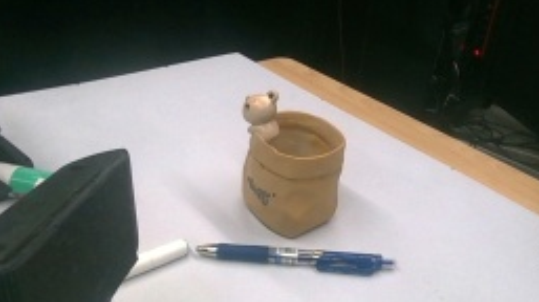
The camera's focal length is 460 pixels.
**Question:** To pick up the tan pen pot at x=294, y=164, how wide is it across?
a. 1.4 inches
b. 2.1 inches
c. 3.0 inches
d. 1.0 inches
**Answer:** c

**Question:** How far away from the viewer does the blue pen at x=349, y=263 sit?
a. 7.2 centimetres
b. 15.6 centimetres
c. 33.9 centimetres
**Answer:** c

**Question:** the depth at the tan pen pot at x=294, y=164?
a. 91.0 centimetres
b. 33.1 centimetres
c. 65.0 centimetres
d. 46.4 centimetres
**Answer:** b

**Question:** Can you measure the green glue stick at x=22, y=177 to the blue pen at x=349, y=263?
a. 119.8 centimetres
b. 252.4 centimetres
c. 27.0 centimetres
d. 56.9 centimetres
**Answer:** c

